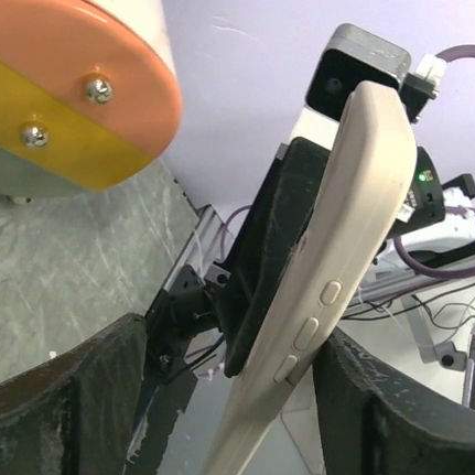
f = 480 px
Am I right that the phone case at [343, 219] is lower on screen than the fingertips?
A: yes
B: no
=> B: no
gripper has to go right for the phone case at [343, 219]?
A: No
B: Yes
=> B: Yes
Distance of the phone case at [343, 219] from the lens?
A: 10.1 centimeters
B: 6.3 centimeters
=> A: 10.1 centimeters
